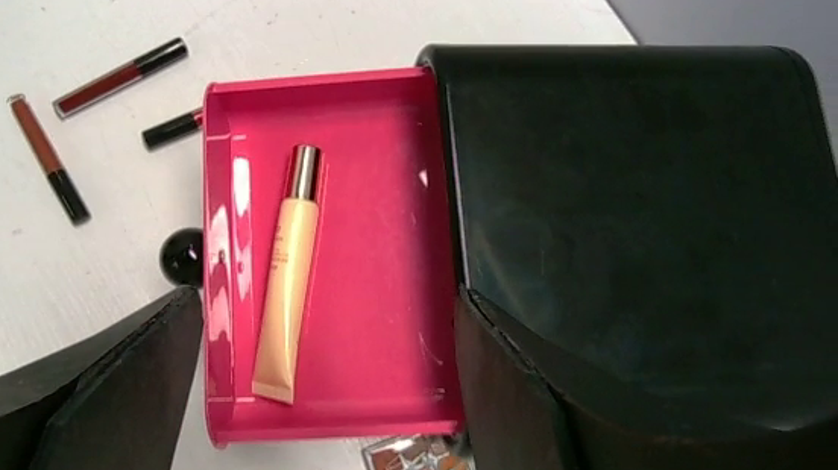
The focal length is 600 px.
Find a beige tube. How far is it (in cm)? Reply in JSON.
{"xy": [277, 363], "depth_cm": 27.8}
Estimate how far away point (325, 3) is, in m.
0.472
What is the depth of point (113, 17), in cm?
45.0
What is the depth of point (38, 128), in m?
0.420
